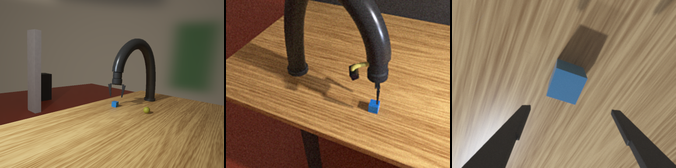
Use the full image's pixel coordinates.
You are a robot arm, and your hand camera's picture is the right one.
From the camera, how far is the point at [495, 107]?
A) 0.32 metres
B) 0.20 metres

B)

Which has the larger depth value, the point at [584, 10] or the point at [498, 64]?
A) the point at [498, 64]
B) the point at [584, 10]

A)

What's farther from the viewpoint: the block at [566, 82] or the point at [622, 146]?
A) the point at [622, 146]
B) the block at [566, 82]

A)

